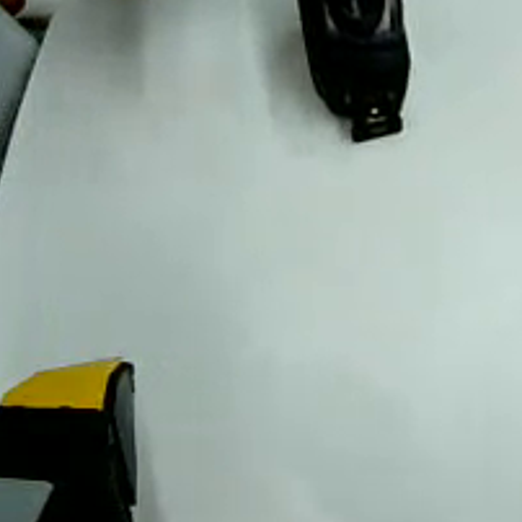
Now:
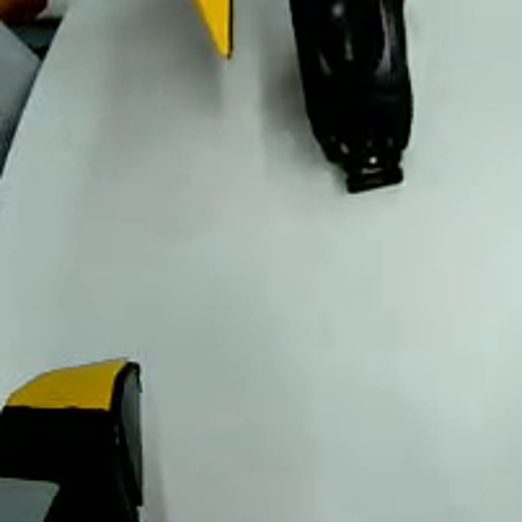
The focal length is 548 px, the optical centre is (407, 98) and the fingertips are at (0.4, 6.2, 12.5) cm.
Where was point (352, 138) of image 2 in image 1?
[354, 91]
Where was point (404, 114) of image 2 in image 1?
[402, 69]
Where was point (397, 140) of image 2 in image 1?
[396, 93]
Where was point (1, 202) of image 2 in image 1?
[5, 188]
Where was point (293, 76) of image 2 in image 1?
[290, 44]
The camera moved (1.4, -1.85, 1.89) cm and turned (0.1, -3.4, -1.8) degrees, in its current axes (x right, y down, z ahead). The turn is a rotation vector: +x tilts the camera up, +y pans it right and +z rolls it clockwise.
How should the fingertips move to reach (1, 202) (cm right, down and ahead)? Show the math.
In image 1: (5, 188)
Lens distortion: too large to triangulate
Depth by eye ≈ 22.5 cm
Right of the camera ≈ -21.2 cm
Down from the camera ≈ 5.4 cm
From the fingertips = (right, down, depth) − fingertips = (-21.2, 5.4, 22.5) − (0.4, 6.2, 12.5) = (-21.6, -0.8, 10.0) cm
Between the fingers? no
